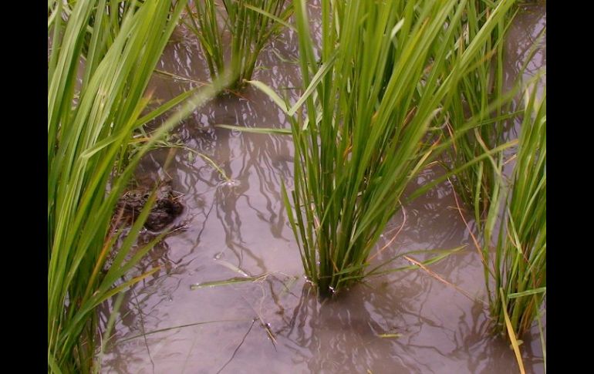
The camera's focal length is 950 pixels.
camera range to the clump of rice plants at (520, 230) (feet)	5.3
